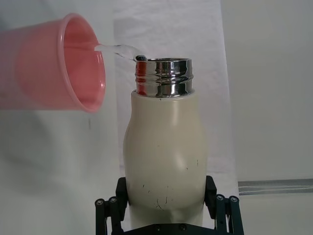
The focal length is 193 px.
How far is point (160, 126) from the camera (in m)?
0.127
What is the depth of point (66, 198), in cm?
24.2
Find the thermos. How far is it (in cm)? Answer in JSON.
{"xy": [166, 162], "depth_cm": 13.1}
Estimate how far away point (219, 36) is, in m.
0.555
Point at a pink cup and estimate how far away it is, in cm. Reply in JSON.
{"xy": [54, 68], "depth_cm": 10.8}
